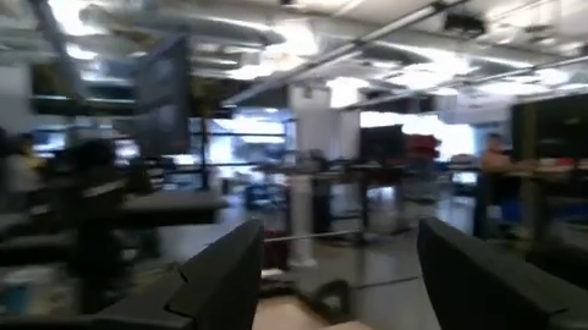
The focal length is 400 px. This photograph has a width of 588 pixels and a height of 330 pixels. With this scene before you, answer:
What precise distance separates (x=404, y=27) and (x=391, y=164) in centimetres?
160.5

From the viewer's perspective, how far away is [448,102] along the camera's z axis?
511.4 centimetres

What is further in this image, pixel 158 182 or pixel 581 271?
pixel 581 271

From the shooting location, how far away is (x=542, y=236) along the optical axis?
2.695 meters

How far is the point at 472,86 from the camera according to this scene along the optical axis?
508.4 centimetres

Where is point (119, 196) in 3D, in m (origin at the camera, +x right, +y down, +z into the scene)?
(-0.247, 0.044, 0.573)

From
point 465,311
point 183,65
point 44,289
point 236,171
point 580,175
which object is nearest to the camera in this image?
point 465,311

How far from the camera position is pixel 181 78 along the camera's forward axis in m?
1.206

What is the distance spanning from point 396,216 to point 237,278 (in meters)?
5.011

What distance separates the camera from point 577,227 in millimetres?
2996

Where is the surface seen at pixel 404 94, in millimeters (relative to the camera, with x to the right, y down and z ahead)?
(1457, -929, 5223)

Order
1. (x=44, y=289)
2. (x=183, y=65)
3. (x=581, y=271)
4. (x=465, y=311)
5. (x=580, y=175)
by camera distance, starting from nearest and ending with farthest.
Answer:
1. (x=465, y=311)
2. (x=44, y=289)
3. (x=183, y=65)
4. (x=581, y=271)
5. (x=580, y=175)

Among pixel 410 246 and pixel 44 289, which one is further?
pixel 410 246

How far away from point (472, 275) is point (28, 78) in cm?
545.1

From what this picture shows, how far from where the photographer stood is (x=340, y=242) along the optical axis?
4820 millimetres

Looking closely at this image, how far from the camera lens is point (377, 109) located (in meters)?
5.232

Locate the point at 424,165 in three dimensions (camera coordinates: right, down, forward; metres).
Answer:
(1.629, 0.007, 4.909)

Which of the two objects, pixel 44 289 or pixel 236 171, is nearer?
pixel 44 289

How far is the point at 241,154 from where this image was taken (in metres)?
5.177

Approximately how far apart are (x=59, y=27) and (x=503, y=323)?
4.848 metres

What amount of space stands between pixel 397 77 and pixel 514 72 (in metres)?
1.440

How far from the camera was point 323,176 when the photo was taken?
4969 mm

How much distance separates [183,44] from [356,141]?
4150mm
